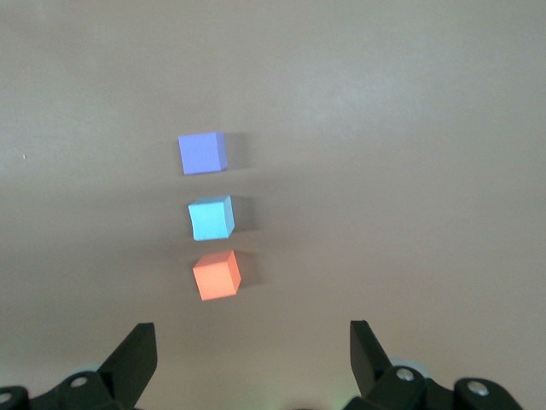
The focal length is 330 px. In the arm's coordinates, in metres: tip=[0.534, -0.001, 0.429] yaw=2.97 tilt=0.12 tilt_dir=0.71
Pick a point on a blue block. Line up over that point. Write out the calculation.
Blue block: pixel (203, 155)
Where the gripper would land: (285, 189)
Error right in the picture ≈ -0.126 m
Error up in the picture ≈ 0.062 m
Picture right, in the arm's axes = (cos(yaw), sin(yaw)) = (cos(2.97), sin(2.97)) = (-0.985, 0.171)
Picture up, in the arm's axes = (-sin(yaw), cos(yaw)) = (-0.171, -0.985)
Move = error right × picture right + error up × picture up = -0.126 × (-0.985, 0.171) + 0.062 × (-0.171, -0.985) = (0.114, -0.083) m
Target = tip + move = (0.534, -0.001) + (0.114, -0.083) = (0.648, -0.084) m
Distance to move = √(0.114² + (-0.083)²) = 0.141 m
Lined up before the move (within 0.02 m)? 0.141 ≥ 0.02, so no
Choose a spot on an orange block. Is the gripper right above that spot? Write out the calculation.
Orange block: pixel (217, 273)
Where the gripper would land: (285, 189)
Error right in the picture ≈ -0.115 m
Error up in the picture ≈ -0.136 m
Picture right, in the arm's axes = (cos(yaw), sin(yaw)) = (cos(2.97), sin(2.97)) = (-0.985, 0.171)
Picture up, in the arm's axes = (-sin(yaw), cos(yaw)) = (-0.171, -0.985)
Move = error right × picture right + error up × picture up = -0.115 × (-0.985, 0.171) + (-0.136) × (-0.171, -0.985) = (0.137, 0.114) m
Target = tip + move = (0.534, -0.001) + (0.137, 0.114) = (0.671, 0.113) m
Distance to move = √(0.137² + 0.114²) = 0.178 m
Lined up (within 0.02 m)? 0.178 ≥ 0.02, so no
